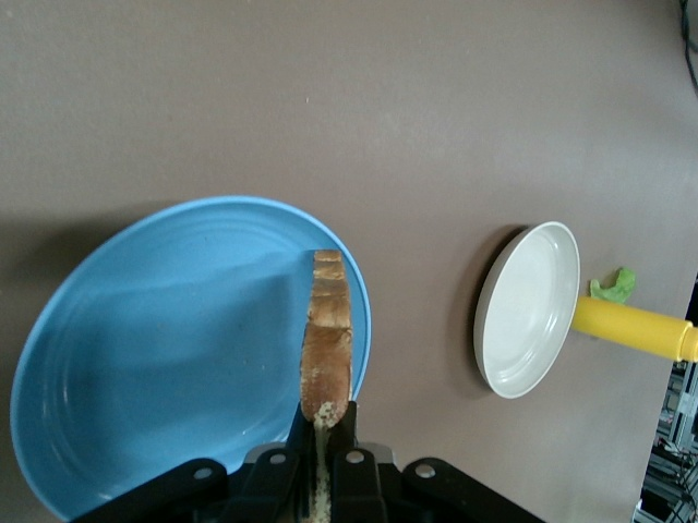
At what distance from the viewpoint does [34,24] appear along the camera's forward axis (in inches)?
6.81

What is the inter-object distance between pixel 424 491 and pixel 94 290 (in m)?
0.172

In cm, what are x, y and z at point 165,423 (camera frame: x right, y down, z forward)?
(-10.5, 8.8, 23.6)

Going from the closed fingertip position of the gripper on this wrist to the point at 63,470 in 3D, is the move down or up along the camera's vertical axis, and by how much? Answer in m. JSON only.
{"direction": "down", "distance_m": 0.036}

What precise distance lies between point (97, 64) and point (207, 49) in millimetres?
53

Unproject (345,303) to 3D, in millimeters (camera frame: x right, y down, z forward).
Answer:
(-3, 15, 167)

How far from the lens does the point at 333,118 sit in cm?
27.4

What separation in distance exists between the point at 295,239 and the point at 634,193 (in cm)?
62.0

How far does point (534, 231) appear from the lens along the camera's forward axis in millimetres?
425

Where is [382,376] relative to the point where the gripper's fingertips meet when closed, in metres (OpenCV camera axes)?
(0.035, 0.032, 0.195)

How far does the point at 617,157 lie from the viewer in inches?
22.89

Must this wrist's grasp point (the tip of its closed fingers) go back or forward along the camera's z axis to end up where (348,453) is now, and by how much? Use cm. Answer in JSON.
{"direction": "back", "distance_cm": 4.5}

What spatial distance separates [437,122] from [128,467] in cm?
31.4

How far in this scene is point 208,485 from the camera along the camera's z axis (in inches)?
4.14

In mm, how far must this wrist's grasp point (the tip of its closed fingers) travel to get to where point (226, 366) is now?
111

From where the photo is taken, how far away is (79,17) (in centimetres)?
18.2

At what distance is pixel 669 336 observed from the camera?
47.5cm

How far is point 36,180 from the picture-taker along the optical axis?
0.184m

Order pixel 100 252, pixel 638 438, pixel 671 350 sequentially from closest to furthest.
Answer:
pixel 100 252 < pixel 671 350 < pixel 638 438

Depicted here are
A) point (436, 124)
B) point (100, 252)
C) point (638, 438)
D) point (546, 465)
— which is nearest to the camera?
point (100, 252)

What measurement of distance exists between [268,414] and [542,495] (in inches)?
23.32

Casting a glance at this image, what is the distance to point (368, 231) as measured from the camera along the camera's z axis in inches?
12.37

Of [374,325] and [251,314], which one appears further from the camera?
[374,325]

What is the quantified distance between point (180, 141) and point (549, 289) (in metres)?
0.449

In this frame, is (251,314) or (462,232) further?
(462,232)

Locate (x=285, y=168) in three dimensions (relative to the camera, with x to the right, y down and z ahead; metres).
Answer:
(-0.041, -0.060, 0.259)

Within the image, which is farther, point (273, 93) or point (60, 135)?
point (273, 93)
